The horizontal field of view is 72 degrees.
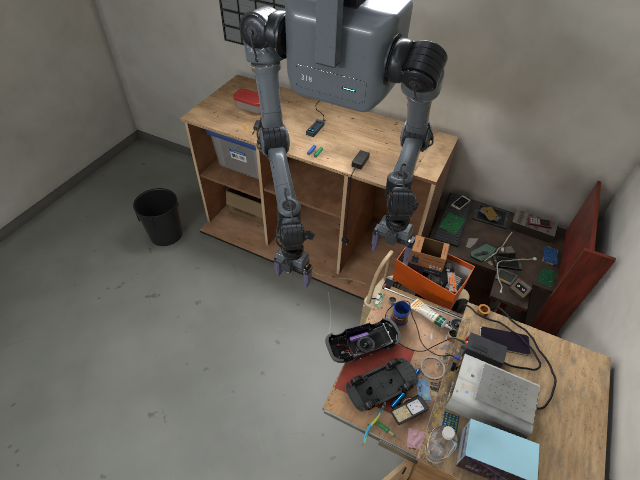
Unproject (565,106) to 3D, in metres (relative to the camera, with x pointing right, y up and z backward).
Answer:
(1.025, 0.557, -1.839)

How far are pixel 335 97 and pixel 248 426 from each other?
4.745ft

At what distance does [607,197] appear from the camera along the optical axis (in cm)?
201.8

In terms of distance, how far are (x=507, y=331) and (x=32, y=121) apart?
2.714m

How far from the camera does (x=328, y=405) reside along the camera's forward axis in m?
1.327

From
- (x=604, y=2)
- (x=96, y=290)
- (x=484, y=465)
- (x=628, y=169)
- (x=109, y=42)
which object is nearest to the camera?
(x=484, y=465)

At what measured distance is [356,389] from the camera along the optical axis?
1353 millimetres

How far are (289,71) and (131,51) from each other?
1.961 m

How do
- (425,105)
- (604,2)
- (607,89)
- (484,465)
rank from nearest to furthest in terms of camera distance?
(484,465)
(425,105)
(604,2)
(607,89)

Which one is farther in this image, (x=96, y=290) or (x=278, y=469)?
(x=96, y=290)

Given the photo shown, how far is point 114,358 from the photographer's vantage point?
214.1 centimetres

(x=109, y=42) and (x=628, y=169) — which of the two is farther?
(x=109, y=42)

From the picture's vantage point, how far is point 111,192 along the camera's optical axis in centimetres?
293.3

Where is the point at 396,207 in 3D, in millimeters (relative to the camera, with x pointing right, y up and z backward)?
(209, 89, -1203)

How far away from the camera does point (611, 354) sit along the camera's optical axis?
4.651 ft

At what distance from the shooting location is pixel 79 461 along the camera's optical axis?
6.005 feet

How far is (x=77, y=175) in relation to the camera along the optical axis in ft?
9.676

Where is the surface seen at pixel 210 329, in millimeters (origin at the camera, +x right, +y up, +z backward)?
(-562, -459, -2260)

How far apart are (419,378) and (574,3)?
4.732ft

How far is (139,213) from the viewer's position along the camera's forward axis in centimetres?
254.4

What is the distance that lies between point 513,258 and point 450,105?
0.778 metres

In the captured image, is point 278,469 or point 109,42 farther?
point 109,42

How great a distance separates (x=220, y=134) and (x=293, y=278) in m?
0.874
